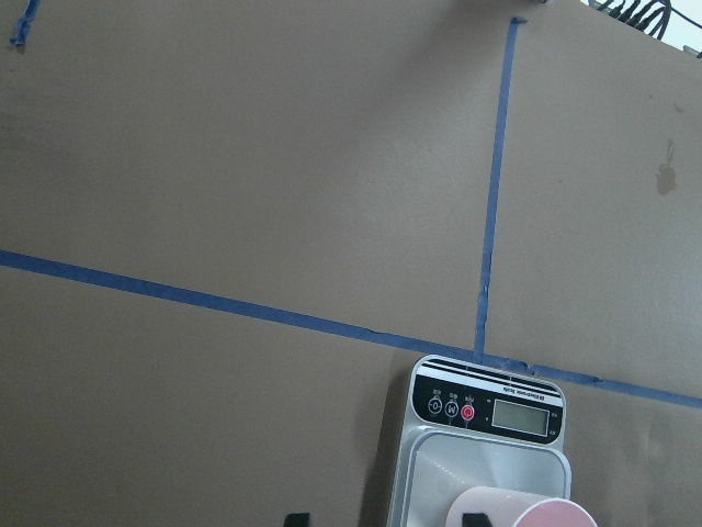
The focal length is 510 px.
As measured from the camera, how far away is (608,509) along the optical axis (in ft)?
1.500

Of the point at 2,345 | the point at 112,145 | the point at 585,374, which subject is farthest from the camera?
the point at 585,374

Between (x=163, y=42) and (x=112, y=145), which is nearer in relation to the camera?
(x=112, y=145)

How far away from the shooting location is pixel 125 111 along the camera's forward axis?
0.374 meters

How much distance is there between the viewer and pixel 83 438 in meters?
0.330

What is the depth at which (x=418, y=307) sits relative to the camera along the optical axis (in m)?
0.427

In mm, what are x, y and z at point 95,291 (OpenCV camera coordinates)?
(-174, 17, 347)

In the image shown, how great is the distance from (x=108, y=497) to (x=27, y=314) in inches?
5.11

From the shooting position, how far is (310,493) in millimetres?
372

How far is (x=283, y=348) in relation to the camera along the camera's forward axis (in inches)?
15.09

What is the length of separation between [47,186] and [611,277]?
494 mm

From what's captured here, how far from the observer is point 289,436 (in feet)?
1.227

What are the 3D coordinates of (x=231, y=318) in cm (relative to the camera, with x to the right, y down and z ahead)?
(-8.8, 3.8, 37.5)

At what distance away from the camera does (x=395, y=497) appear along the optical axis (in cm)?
37.4

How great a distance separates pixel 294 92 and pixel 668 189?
41.6cm

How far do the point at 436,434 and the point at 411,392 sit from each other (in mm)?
35

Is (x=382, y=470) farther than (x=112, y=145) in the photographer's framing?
Yes

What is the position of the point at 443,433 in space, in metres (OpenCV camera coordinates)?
(0.069, 0.125, 0.384)

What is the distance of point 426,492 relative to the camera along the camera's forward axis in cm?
37.3

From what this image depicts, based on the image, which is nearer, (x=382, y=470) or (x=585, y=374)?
(x=382, y=470)

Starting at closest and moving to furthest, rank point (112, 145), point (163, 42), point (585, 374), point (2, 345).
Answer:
point (2, 345)
point (112, 145)
point (163, 42)
point (585, 374)

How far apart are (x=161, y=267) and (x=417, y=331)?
0.675 feet

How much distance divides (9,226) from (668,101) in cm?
65.1
